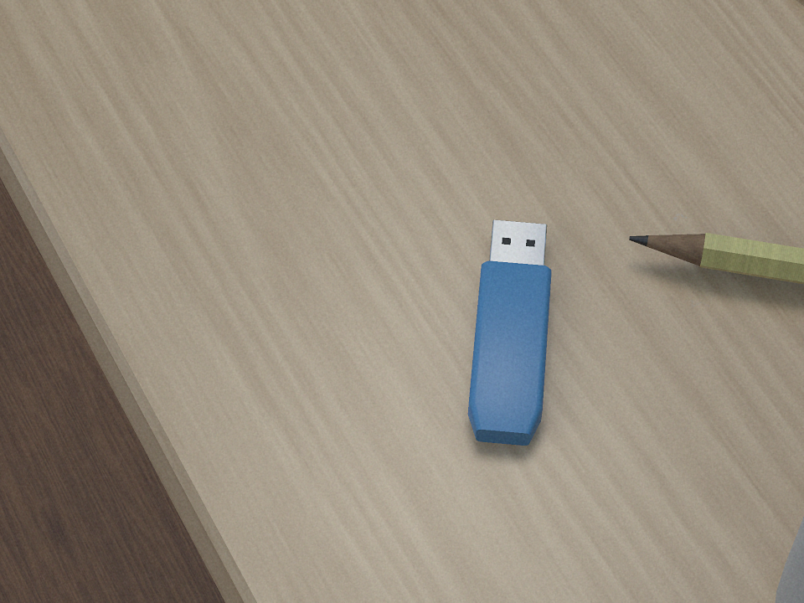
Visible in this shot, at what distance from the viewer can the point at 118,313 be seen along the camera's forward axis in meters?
0.414

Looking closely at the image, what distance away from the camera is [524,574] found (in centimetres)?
38.0

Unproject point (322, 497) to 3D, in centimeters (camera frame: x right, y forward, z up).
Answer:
(-1.6, 39.0, -4.0)

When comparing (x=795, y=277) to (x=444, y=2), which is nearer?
(x=795, y=277)

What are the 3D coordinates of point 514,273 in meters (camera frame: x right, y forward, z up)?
(0.024, 0.412, 0.006)

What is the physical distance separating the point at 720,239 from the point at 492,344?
5.6 centimetres

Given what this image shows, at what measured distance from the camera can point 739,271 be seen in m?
0.414

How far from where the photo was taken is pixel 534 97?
17.66 inches

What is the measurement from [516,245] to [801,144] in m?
0.075

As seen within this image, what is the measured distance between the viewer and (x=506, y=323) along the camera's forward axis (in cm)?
40.5

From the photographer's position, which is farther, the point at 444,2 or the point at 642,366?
the point at 444,2

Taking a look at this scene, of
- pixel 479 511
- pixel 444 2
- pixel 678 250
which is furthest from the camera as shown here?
pixel 444 2

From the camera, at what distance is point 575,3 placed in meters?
0.465

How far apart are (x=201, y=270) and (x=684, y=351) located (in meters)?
0.106

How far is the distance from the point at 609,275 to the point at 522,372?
0.036 m

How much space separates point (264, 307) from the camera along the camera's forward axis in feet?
1.362

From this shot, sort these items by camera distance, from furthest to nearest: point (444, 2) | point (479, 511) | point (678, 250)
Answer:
1. point (444, 2)
2. point (678, 250)
3. point (479, 511)

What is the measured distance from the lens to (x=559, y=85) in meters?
0.451

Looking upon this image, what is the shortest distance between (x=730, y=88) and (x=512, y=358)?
9.6cm

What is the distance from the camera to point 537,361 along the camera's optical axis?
1.312 feet

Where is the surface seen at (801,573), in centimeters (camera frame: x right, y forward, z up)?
(7.3, 34.9, -4.9)
